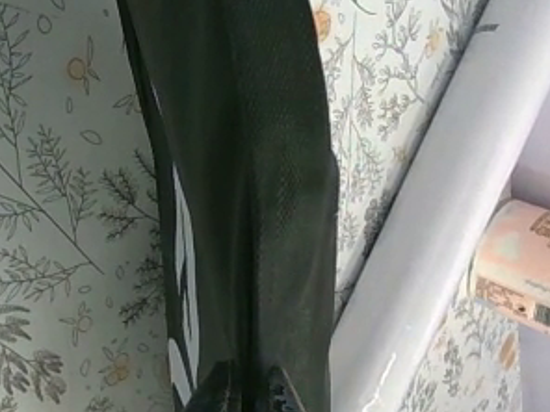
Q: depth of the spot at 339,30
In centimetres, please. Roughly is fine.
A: 42
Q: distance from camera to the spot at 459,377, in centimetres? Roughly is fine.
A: 77
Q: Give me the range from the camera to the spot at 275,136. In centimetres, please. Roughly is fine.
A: 12
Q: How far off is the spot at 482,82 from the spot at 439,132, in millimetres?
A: 44
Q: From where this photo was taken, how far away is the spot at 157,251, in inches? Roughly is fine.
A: 14
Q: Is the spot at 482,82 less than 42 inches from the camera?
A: Yes.
